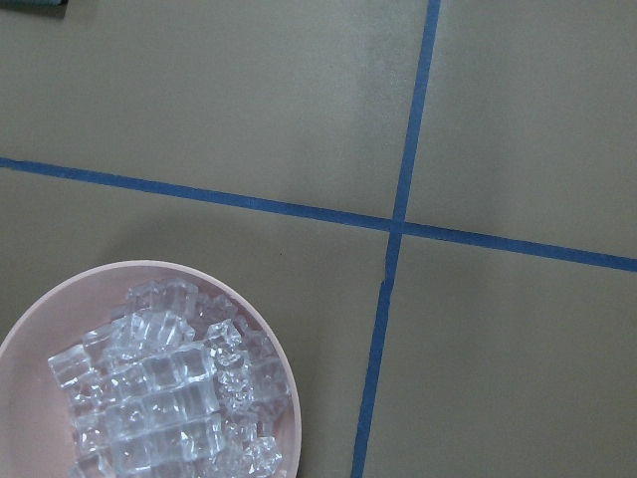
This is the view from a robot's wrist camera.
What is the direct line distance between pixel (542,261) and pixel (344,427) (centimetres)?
20.4 cm
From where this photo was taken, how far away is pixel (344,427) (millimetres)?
362 mm
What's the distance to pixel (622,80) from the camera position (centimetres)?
37.2 cm
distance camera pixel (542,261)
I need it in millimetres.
363 mm
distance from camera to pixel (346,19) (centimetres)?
39.5 cm
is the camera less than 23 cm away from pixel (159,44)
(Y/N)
N
